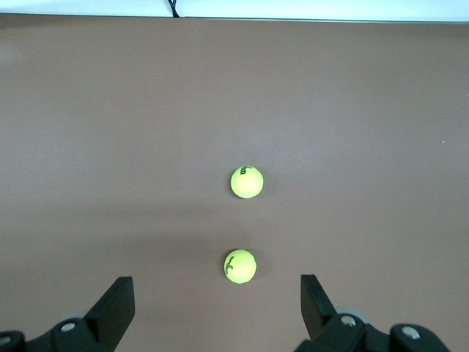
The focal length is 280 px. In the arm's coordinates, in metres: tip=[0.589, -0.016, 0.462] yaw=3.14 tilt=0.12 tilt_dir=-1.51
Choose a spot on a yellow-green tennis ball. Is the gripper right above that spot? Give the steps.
Yellow-green tennis ball: pixel (239, 263)
Going straight down, the gripper lands at: (231, 204)
Offset right in the image ≈ 0.017 m
Offset up in the image ≈ -0.116 m
Image right, in the arm's axes = (cos(yaw), sin(yaw)) = (cos(3.14), sin(3.14)) = (-1.000, 0.002)
Image up, in the arm's axes = (-sin(yaw), cos(yaw)) = (-0.002, -1.000)
Move = offset right * image right + offset up * image up = 0.017 * (-1.000, 0.002) + (-0.116) * (-0.002, -1.000) = (-0.017, 0.116) m
Target = tip + move = (0.589, -0.016) + (-0.017, 0.116) = (0.572, 0.100) m
Distance to move = sqrt((-0.017)^2 + 0.116^2) = 0.117 m
Lined up (within 0.02 m)? 0.117 >= 0.02, so no
